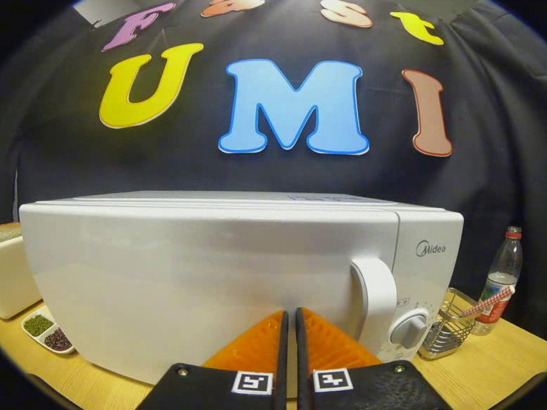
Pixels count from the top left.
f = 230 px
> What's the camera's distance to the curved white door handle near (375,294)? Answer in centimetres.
10.8cm
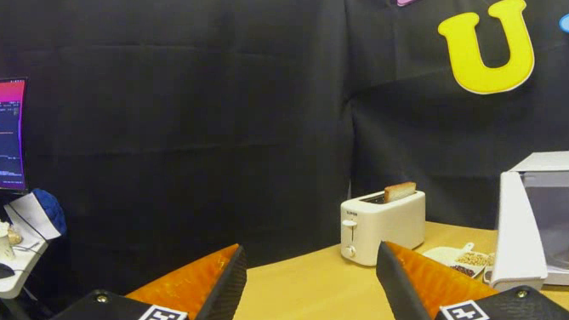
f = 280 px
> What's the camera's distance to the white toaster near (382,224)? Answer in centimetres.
52.2cm
